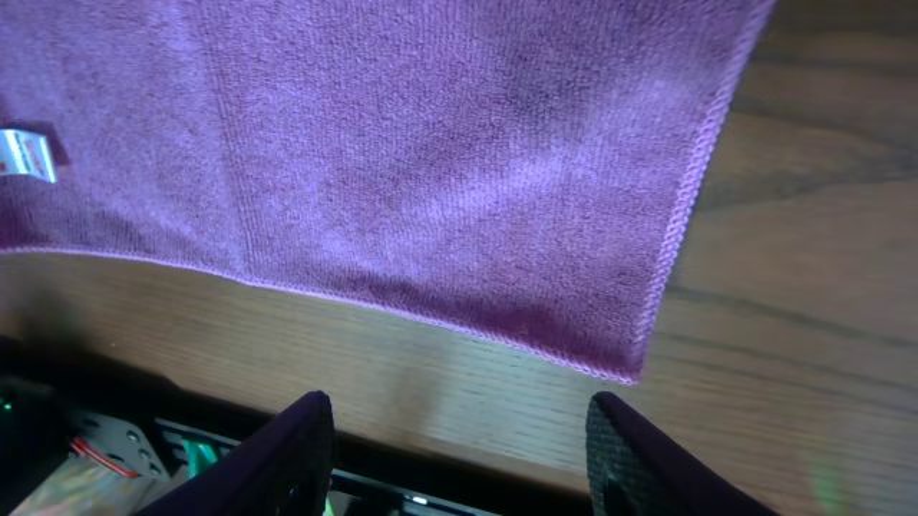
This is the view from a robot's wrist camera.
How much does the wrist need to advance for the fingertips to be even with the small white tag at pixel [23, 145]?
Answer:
13.7 cm or so.
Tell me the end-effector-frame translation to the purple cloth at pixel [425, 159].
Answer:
Shift 1.1 cm left, 3.4 cm up and 8.8 cm forward.
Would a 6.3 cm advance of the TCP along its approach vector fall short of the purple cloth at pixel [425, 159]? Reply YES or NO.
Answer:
YES
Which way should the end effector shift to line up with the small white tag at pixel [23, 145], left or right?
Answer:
Left!
